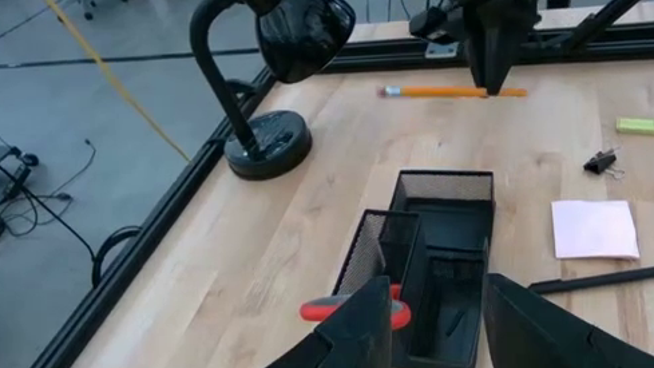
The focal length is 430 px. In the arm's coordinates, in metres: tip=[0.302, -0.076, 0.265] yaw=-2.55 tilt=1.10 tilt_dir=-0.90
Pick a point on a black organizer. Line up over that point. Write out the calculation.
Black organizer: pixel (420, 244)
Where the gripper would land: below the image
Offset right in the image ≈ -0.016 m
Offset up in the image ≈ 0.178 m
Image right, in the arm's axes = (cos(yaw), sin(yaw)) = (cos(-2.55), sin(-2.55)) = (-0.830, -0.558)
Image up, in the arm's axes = (-sin(yaw), cos(yaw)) = (0.558, -0.830)
Move = offset right × image right + offset up × image up = -0.016 × (-0.830, -0.558) + 0.178 × (0.558, -0.830) = (0.113, -0.139) m
Target = tip + move = (0.302, -0.076) + (0.113, -0.139) = (0.415, -0.215) m
Length of the move = √(0.113² + (-0.139)²) = 0.179 m
Lined up to begin with (within 0.02 m)? 0.179 ≥ 0.02, so no
